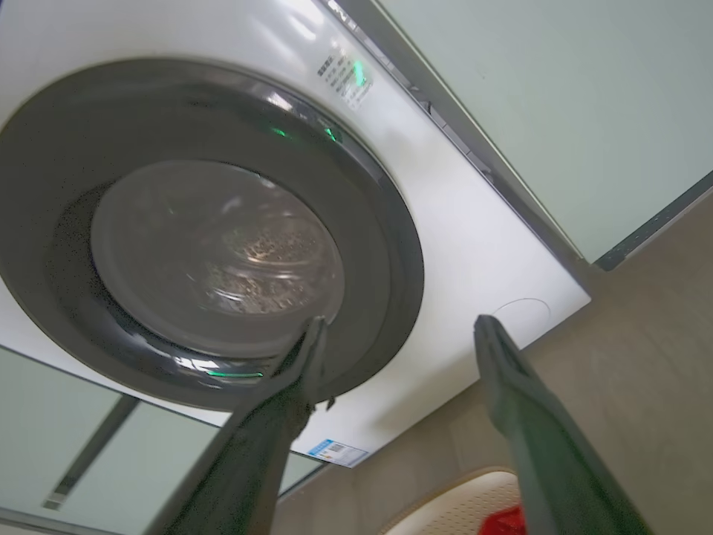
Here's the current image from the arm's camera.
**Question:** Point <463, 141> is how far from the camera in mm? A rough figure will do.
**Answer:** Maybe 408 millimetres.

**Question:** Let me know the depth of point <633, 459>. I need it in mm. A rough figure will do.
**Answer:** That's 427 millimetres.

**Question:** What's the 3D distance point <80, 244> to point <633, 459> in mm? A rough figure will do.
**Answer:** They're about 721 millimetres apart.

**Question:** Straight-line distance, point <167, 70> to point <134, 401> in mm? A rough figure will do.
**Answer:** Roughly 527 millimetres in a straight line.

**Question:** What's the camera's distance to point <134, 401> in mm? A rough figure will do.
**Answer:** It's about 631 millimetres away.

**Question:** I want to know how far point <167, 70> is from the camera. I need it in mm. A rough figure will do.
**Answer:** Close to 341 millimetres.

